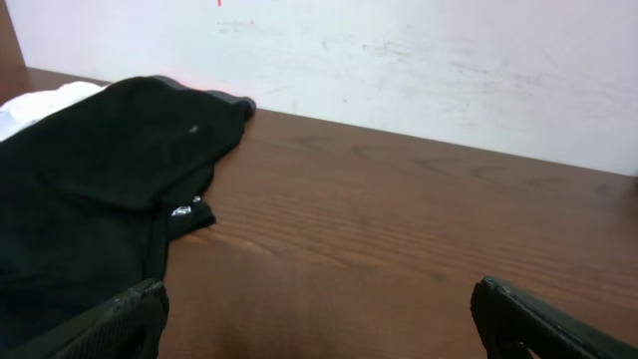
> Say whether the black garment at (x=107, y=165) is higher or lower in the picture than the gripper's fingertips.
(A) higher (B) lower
(A)
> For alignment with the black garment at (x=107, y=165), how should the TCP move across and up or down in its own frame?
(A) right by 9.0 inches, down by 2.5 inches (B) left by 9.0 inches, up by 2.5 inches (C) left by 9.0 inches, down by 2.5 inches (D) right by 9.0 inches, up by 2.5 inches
(C)
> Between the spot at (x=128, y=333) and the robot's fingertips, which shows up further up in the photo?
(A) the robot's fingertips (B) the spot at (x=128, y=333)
(A)
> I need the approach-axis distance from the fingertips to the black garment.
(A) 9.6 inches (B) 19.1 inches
(A)
